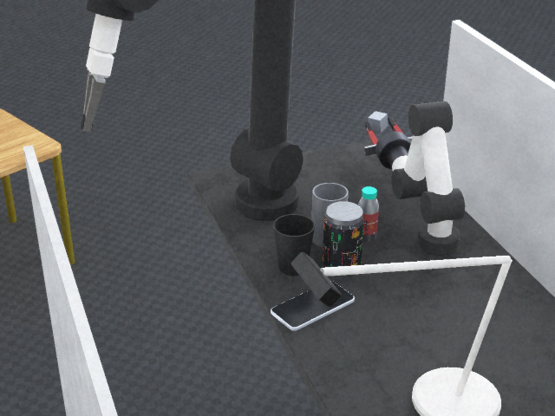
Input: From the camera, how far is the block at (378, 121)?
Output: about 215 cm
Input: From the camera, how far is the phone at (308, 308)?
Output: about 171 cm
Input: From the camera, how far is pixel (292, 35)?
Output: about 184 cm
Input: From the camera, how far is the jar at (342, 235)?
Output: about 177 cm
